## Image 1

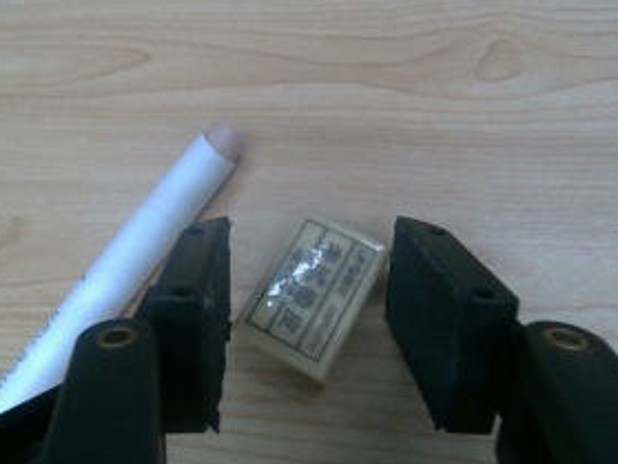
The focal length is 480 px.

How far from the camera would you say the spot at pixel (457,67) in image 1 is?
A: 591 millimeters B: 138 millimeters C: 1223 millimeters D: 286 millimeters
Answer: B
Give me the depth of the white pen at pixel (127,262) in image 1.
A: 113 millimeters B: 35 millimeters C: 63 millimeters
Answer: A
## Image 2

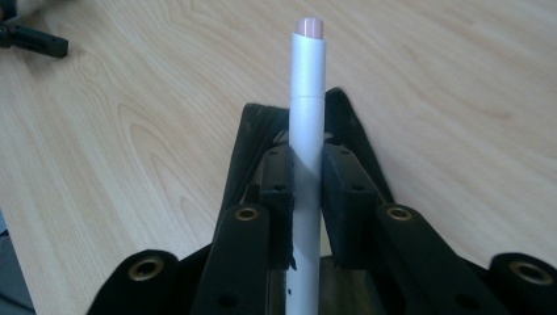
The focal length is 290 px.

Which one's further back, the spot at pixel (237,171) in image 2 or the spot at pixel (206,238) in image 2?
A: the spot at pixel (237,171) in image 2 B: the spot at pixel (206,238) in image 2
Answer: B
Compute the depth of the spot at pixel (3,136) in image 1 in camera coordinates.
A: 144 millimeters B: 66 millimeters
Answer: A
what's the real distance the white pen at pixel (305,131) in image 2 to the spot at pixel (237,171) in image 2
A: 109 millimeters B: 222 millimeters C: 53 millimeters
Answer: C
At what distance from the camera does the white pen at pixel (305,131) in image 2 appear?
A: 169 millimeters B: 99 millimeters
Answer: B
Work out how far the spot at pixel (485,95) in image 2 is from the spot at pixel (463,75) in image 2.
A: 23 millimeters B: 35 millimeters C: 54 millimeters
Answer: A
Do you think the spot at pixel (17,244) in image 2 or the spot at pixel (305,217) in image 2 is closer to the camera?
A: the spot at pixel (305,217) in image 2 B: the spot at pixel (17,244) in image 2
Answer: A
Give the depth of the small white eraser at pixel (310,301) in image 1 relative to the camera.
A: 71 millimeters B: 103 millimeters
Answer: B
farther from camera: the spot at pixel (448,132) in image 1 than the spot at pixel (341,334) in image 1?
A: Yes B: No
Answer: A
